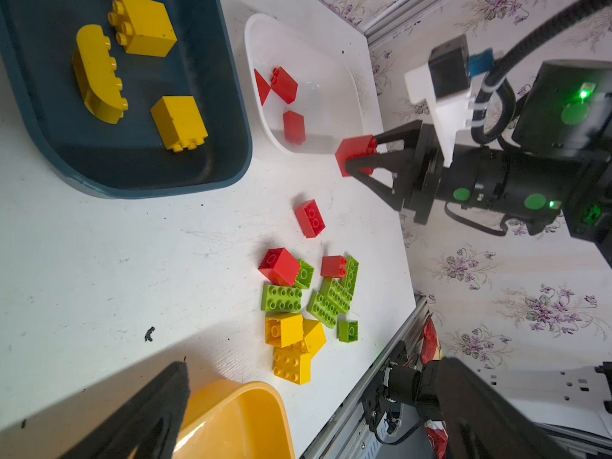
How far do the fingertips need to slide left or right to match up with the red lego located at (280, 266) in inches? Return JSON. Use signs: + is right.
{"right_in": -1.8}
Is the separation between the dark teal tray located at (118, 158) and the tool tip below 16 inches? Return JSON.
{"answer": true}
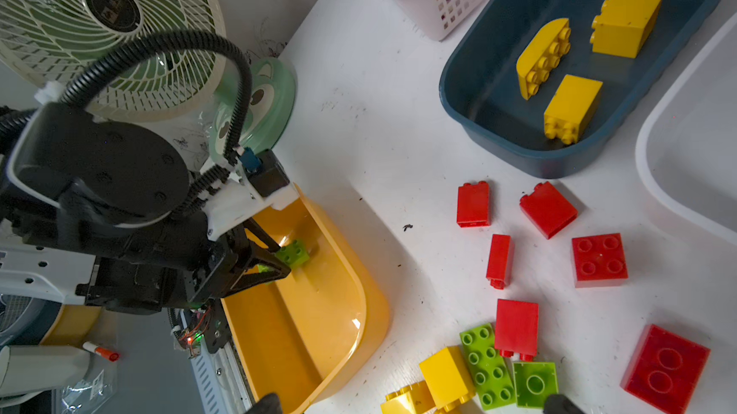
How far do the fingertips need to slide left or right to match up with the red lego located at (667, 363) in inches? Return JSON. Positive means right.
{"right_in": 7.1}
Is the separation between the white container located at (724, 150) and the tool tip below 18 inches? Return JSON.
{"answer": true}
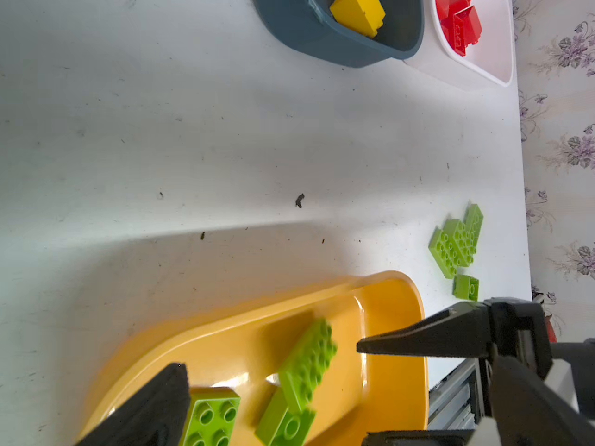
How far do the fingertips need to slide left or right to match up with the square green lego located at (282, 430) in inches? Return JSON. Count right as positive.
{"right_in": -1.8}
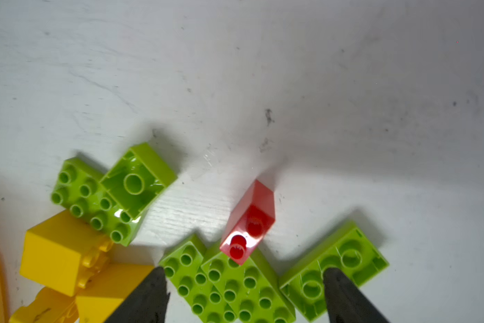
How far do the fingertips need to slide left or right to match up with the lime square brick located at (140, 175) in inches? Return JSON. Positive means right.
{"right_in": -2.5}
